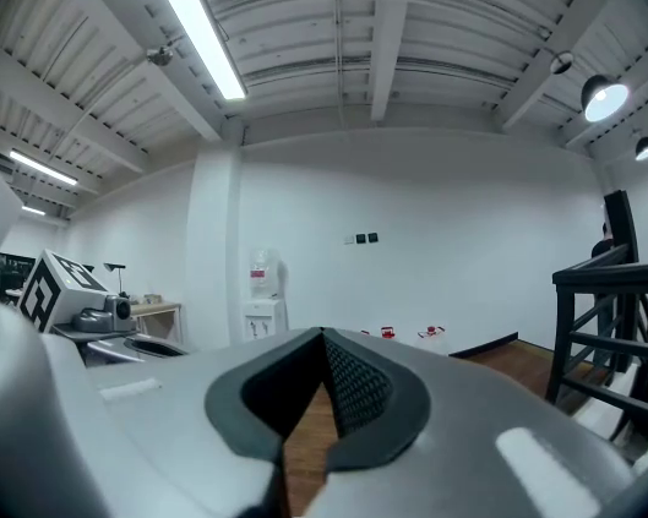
- the surface at (360, 151) depth value: 1.8 m
- the surface at (293, 274) to the surface at (364, 192) dist: 1.1 m
- the surface at (364, 192) z-depth: 1.8 m
- the surface at (266, 184) z-depth: 1.9 m
- true distance the surface at (190, 300) to the surface at (266, 184): 1.5 m
- the surface at (251, 168) range from camera: 1.9 m
